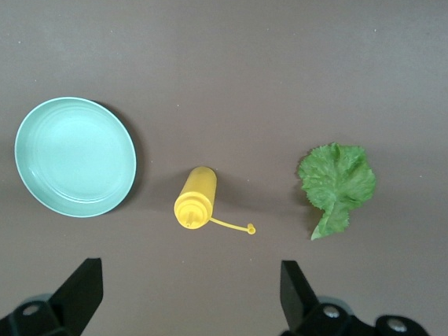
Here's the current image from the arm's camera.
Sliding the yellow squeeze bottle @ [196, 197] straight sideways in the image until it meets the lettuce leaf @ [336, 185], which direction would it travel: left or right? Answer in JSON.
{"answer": "right"}
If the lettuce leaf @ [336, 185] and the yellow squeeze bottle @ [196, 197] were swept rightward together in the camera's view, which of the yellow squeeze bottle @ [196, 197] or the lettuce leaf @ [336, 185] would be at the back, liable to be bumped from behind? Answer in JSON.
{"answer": "the yellow squeeze bottle"}
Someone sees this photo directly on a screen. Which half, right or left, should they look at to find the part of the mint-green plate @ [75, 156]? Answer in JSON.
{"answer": "left"}
